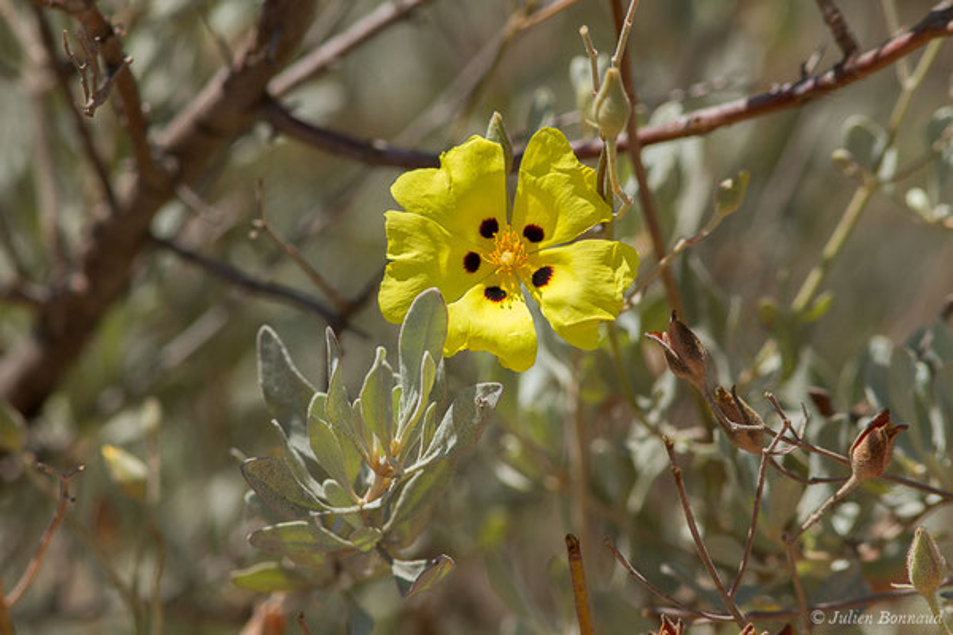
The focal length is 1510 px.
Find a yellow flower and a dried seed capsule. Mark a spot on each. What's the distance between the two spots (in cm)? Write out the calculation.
Yellow flower: at (505, 250), depth ≈ 18.6 cm
Dried seed capsule: at (683, 353), depth ≈ 17.8 cm
Gap across the image ≈ 2.4 cm
Depth gap = 18.6 − 17.8 = 0.8 cm
Total distance = √(gap across the image² + depth gap²) = √(2.4² + 0.8²) = 2.5 cm
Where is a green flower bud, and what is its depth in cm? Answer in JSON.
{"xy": [925, 564], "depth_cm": 17.2}
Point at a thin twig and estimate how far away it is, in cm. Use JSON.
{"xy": [248, 280], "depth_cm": 23.6}
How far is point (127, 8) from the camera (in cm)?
29.1
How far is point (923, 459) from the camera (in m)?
0.204
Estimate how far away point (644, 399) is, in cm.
22.2
